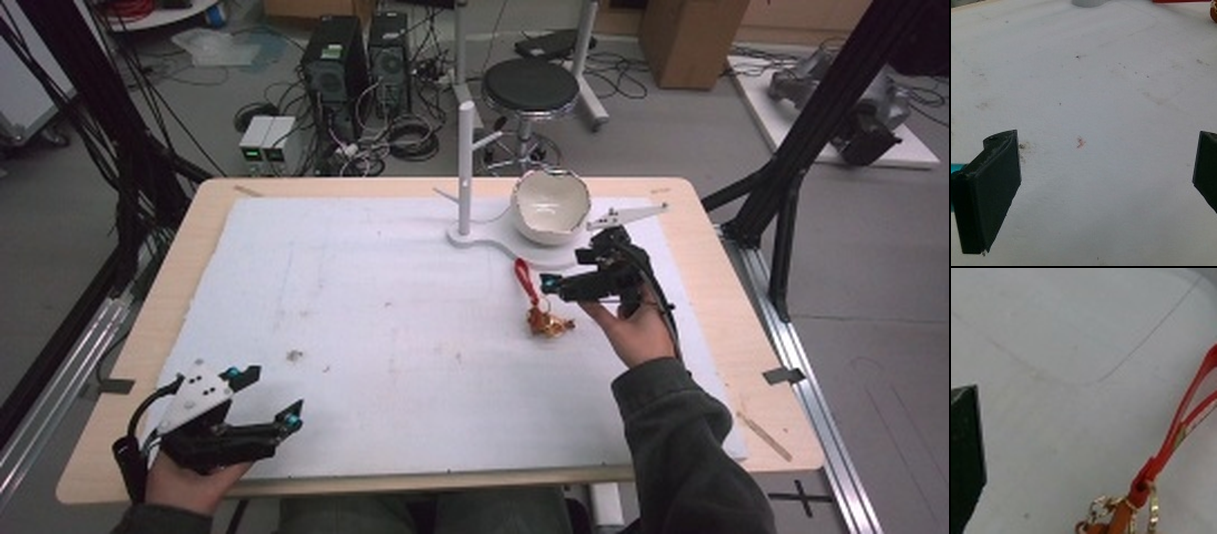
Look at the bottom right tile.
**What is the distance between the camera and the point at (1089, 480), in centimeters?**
22.6cm.

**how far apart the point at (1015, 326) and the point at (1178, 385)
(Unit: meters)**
Somewhere around 0.108m.

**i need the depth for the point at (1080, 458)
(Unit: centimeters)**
23.3cm.

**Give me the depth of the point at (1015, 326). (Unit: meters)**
Around 0.286m.

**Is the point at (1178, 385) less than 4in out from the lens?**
No

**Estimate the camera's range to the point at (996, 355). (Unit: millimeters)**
It's about 276mm away.

